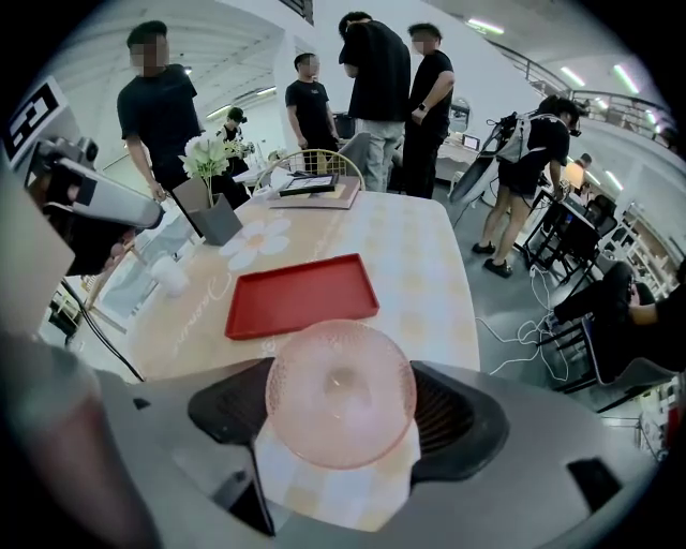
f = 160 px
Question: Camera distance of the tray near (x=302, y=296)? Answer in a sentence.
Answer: The camera is separated from the tray near (x=302, y=296) by 21.7 cm.

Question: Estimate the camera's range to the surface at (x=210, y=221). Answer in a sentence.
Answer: The scene depth at the surface at (x=210, y=221) is 28.2 cm.

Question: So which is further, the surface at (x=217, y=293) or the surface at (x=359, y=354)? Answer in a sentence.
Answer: Between the surface at (x=359, y=354) and the surface at (x=217, y=293), the one that lies farther from the camera is the surface at (x=217, y=293).

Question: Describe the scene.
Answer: A wrist or hand-held gripper camera looks over a table with a checked, flower-patterned cover, where a red tray and a vase of pale flowers stand. The gripper holds a round pink translucent item. Several people in dark clothes stand or sit around a bright indoor workspace with cables on the floor.

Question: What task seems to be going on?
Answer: A gripper is holding a pink translucent dish over a table, perhaps to place it somewhere.

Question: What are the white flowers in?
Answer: A grey vase

